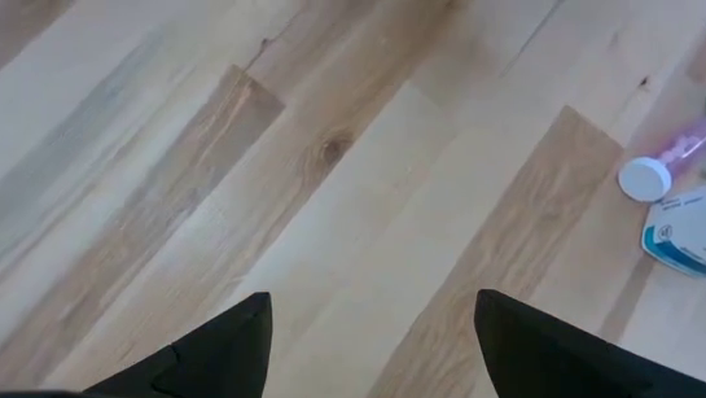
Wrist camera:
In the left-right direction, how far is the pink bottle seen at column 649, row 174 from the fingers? 17.2 cm right
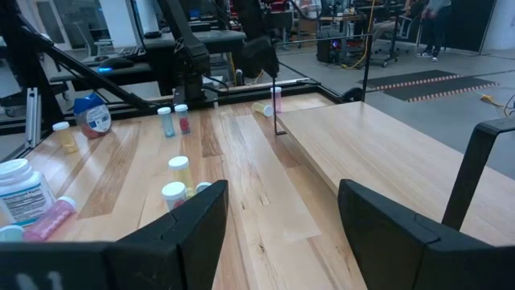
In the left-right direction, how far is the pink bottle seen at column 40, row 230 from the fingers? 29.1 cm left
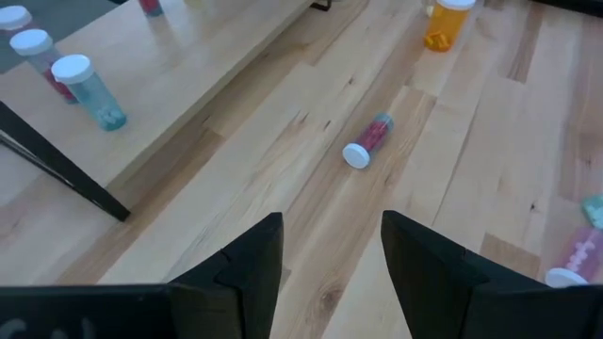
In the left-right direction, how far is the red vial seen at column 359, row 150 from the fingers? 4.1 cm right
